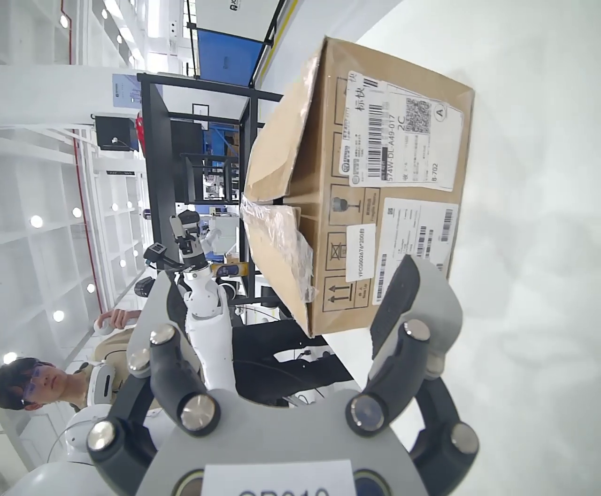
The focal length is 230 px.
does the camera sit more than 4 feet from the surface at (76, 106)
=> Yes
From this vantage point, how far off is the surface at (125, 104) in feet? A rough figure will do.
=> 11
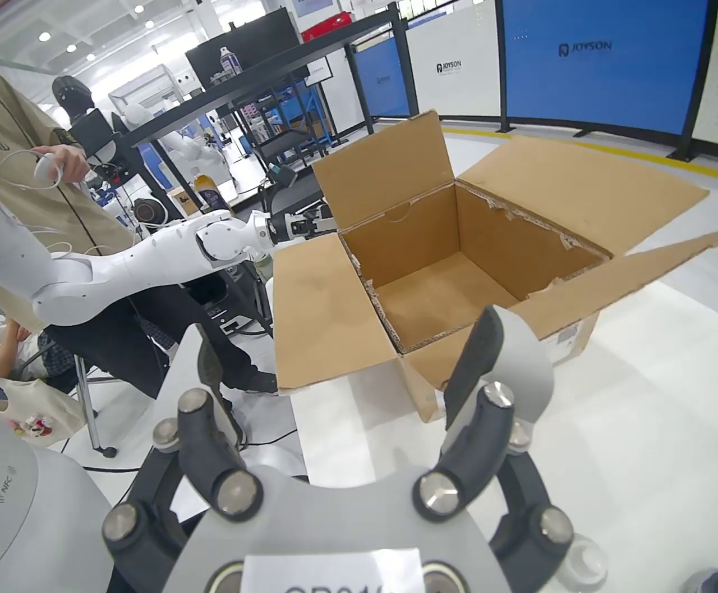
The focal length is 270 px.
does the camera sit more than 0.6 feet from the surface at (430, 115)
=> Yes
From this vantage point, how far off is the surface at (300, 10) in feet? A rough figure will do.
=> 9
